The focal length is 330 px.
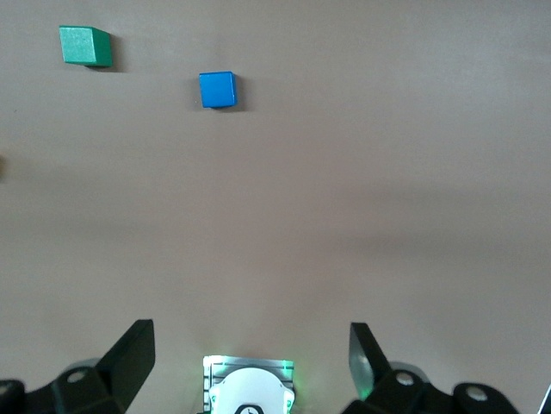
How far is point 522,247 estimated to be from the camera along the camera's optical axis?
63.9 centimetres

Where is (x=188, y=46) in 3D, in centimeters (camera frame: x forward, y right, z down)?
(52.8, -14.3, -25.8)

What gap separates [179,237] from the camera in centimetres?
63.4

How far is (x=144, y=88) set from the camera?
54.8cm

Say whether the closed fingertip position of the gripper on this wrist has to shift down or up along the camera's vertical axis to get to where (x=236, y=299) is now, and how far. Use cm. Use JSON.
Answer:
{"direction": "down", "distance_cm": 12.5}

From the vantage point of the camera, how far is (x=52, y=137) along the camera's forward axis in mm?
574

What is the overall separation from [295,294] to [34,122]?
1.855 ft

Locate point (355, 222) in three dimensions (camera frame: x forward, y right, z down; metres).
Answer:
(0.623, 0.146, 0.026)

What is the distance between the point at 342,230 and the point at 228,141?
265 mm

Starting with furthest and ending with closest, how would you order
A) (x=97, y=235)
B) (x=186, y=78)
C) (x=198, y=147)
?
(x=97, y=235), (x=198, y=147), (x=186, y=78)

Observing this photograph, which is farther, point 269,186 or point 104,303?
point 104,303

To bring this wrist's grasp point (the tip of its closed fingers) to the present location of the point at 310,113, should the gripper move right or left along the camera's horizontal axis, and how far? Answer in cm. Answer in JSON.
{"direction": "right", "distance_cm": 6.6}

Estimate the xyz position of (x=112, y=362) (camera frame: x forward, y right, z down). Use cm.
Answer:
(11.4, -5.7, 5.3)

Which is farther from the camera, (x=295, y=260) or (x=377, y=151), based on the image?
(x=295, y=260)

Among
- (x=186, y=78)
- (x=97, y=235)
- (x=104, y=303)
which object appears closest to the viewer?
(x=186, y=78)

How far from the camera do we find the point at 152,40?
1.723ft

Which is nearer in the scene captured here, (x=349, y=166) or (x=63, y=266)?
(x=349, y=166)

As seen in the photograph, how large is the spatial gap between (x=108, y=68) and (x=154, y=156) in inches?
6.13

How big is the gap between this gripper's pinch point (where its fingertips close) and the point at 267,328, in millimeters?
567

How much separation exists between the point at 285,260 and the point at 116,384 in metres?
0.540

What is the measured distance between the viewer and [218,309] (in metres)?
0.683

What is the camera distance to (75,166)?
23.25 inches

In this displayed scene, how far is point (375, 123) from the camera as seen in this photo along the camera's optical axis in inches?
22.32

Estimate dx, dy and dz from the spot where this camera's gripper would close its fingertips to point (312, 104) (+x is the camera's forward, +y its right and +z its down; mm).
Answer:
(393, 68, -233)

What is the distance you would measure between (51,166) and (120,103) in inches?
6.94

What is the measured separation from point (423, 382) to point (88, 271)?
0.699 meters

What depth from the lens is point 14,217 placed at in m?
0.621
